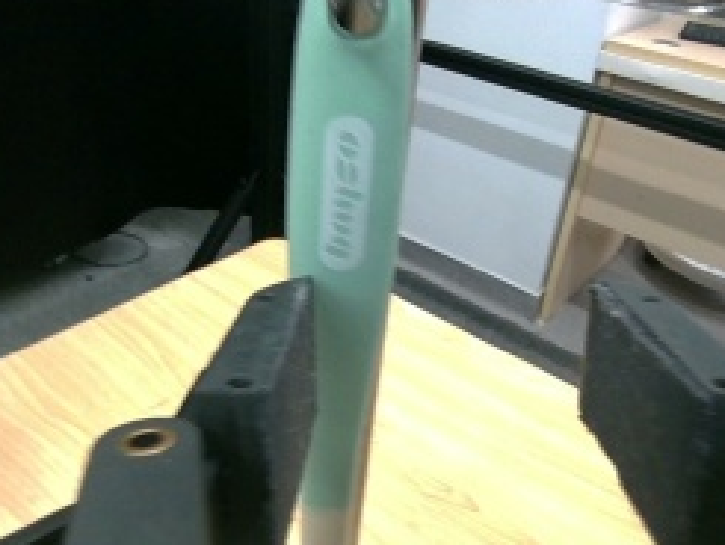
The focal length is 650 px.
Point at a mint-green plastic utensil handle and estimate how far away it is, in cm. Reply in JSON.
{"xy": [356, 69], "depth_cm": 10.5}
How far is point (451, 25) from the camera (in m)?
1.569
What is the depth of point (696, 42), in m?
1.413
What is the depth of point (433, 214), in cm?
182.6
